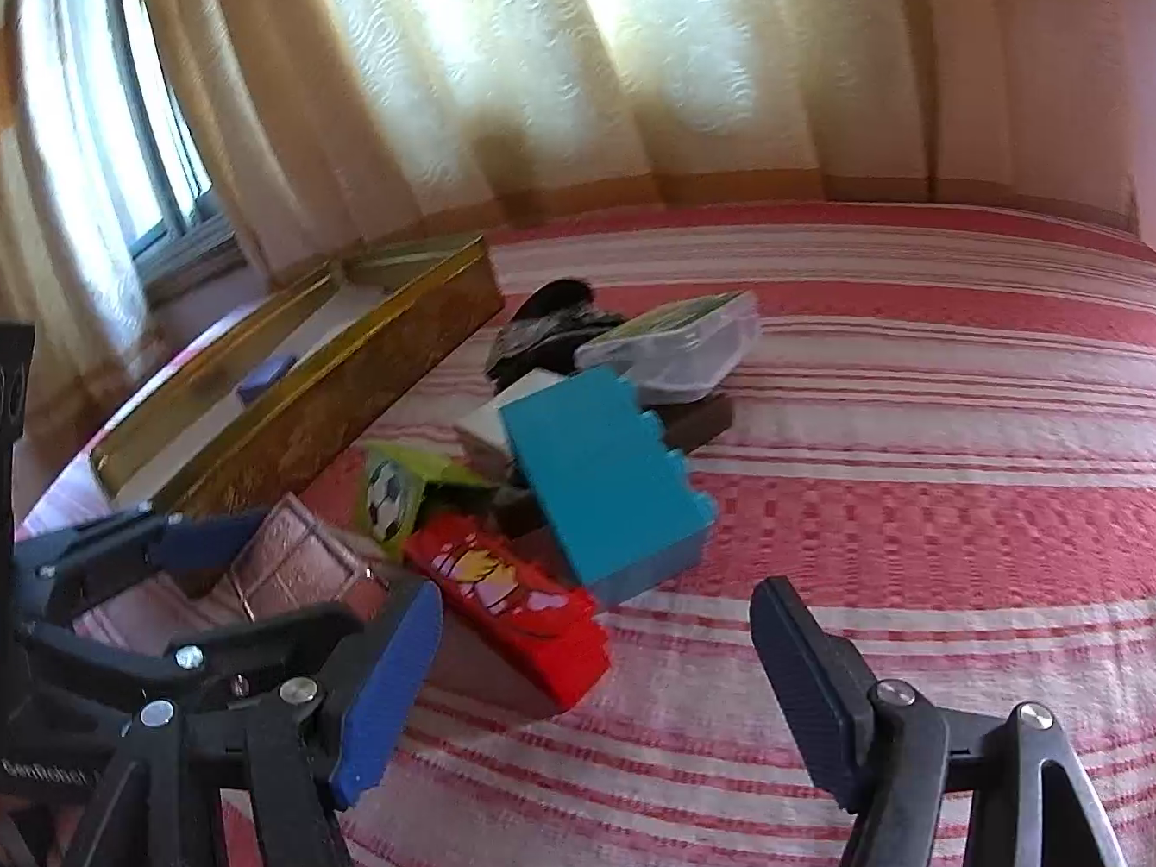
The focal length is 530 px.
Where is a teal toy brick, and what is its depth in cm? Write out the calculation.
Location: (628, 521)
Edge pixels: (545, 513), (668, 450)
Size in pixels = sqrt((668 - 545)^2 + (513 - 450)^2) = 138 px
Physical size: about 3.9 cm
Depth = focal length * physical size / size in pixels = 530 * 3.9 / 138 = 15.0 cm
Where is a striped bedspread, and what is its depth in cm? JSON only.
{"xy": [1002, 447], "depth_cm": 16.3}
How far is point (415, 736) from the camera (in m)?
0.132
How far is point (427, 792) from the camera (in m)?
0.117
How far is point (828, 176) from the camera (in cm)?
40.3
